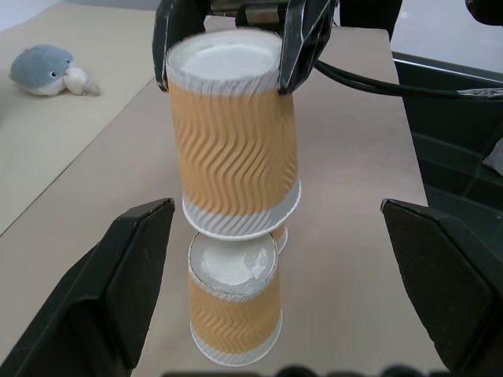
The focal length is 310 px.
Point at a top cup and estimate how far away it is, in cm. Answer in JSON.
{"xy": [236, 137], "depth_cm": 11.9}
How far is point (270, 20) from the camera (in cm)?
16.7
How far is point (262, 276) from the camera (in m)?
0.161
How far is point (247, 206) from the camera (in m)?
0.141
